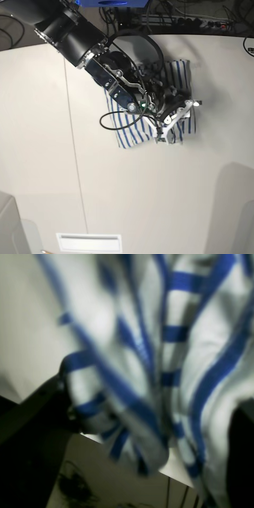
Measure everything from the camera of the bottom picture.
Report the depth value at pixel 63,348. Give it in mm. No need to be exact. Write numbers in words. Two hundred thirty-five millimetres
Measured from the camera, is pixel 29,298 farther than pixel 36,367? No
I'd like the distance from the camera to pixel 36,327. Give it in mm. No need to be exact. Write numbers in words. Two hundred forty-six millimetres
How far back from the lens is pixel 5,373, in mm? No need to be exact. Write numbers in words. Three hundred thirty-one millimetres
